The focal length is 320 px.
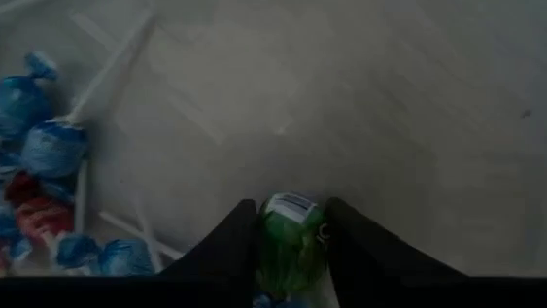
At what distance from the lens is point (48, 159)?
0.119m

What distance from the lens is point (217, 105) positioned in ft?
0.378

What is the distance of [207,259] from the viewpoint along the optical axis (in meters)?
0.063

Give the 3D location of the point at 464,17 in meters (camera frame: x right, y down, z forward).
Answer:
(0.055, -0.040, 0.093)

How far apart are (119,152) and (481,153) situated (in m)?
0.131

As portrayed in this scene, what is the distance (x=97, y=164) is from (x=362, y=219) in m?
0.109

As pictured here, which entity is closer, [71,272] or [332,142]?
[332,142]

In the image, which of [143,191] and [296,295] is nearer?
[296,295]

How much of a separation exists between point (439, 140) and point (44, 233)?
5.97 inches

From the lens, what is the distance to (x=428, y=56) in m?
0.097

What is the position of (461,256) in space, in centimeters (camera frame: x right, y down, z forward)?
(6.1, 3.3, 10.3)

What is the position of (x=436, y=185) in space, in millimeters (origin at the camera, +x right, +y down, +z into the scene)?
(52, 10, 102)

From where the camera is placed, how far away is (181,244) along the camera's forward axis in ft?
0.420

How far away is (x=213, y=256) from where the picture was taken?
0.065 meters

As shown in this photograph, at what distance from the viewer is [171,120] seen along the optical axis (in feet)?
0.395

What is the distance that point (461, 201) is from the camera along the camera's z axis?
101 millimetres

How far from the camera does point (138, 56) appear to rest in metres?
0.120

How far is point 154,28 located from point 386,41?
0.269 ft

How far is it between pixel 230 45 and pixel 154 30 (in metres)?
0.031

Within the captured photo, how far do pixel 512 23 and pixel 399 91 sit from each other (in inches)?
1.34
